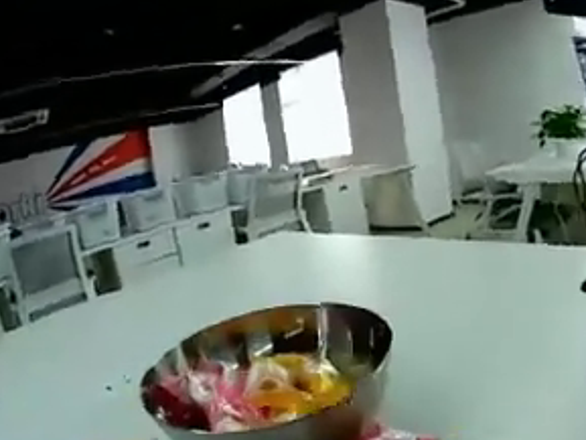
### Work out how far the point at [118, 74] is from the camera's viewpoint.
About 4.93 m

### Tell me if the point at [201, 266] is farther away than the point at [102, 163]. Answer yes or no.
No

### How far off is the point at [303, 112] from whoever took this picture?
About 6.08 m

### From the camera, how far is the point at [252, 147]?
About 6.57 m

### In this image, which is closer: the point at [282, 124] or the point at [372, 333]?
The point at [372, 333]

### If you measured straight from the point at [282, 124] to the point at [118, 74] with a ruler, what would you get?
About 2.59 m

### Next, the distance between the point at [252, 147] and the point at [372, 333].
About 6.39 m

